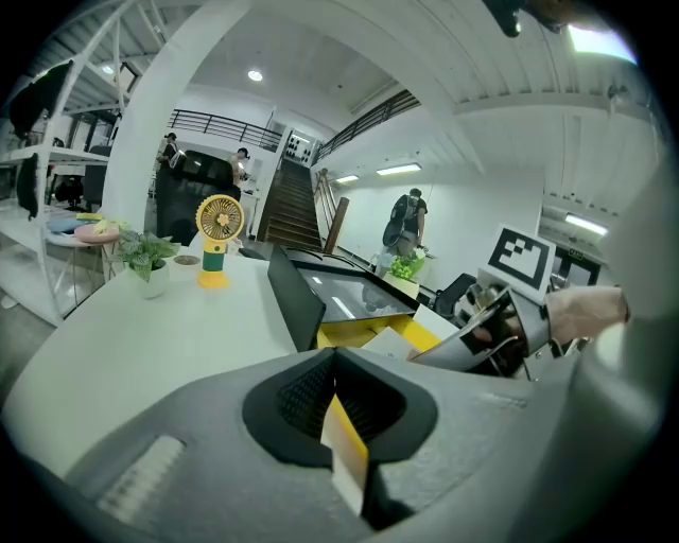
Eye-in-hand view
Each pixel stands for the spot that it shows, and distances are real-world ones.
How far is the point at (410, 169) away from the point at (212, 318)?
3.45 meters
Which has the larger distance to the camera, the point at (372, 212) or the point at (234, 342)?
the point at (372, 212)
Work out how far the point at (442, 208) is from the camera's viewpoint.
2.45 meters
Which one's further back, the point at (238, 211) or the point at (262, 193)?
the point at (262, 193)
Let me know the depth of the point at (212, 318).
0.18 meters
